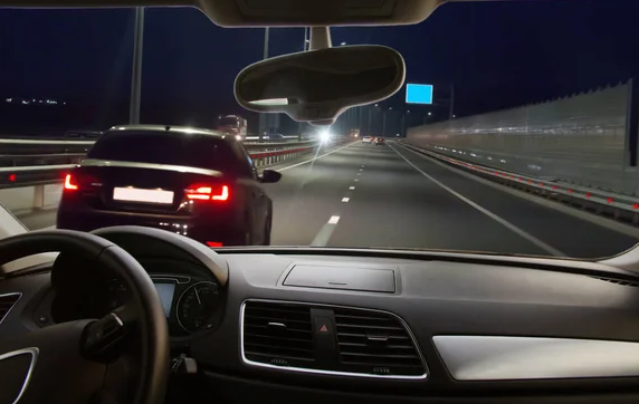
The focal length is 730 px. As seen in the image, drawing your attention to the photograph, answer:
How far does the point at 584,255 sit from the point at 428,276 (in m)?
6.92

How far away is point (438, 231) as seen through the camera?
1185cm

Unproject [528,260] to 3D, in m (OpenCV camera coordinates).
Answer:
(1.10, 0.31, 3.84)

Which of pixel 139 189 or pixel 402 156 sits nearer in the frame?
pixel 139 189

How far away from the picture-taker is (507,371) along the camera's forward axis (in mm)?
2817

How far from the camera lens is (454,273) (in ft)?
11.7

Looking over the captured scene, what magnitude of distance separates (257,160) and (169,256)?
23.4m

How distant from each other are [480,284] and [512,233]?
9074 millimetres

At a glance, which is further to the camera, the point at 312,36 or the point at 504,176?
the point at 504,176

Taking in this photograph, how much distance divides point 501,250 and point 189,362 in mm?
7945

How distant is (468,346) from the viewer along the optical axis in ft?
9.58

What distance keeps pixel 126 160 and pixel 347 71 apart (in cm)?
401

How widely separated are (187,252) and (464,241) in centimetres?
820

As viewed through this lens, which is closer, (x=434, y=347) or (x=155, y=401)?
(x=155, y=401)

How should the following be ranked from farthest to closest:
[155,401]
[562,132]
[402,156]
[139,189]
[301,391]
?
[402,156]
[562,132]
[139,189]
[301,391]
[155,401]

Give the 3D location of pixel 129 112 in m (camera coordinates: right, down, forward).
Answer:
(-4.50, -2.13, 17.35)

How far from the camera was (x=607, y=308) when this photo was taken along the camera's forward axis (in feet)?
10.3

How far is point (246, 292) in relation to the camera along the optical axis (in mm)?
3164

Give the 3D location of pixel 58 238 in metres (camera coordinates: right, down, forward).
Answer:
(-0.82, 0.11, 2.29)

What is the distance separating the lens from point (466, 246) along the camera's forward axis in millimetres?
10350

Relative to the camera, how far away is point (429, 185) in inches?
973

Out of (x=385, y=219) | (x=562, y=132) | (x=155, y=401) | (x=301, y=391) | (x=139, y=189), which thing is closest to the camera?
(x=155, y=401)

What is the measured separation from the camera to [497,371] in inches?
111
